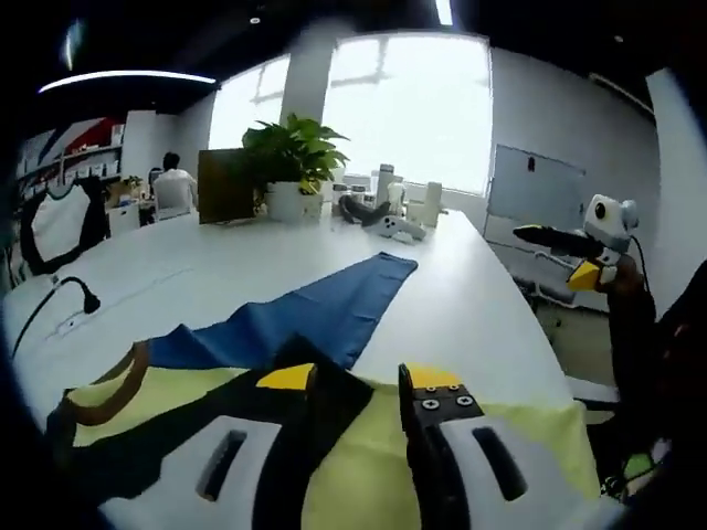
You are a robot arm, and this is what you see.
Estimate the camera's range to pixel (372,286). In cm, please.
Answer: Around 33.7 cm.
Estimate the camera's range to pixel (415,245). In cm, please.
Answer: Around 57.7 cm.
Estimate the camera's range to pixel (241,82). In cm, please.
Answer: Around 248.8 cm.
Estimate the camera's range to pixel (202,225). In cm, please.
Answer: Around 62.9 cm.
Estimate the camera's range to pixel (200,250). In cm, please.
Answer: Around 42.3 cm.
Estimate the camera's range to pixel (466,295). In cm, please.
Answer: Around 33.8 cm.
